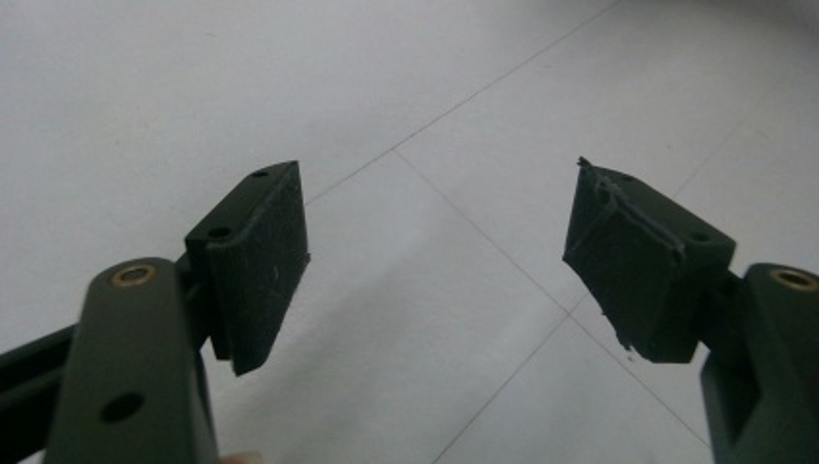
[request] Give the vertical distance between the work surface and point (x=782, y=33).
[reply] It's 0.0 cm up.
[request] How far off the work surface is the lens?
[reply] It's 13.7 cm up.
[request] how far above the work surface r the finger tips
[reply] The tips are 4.5 cm up.
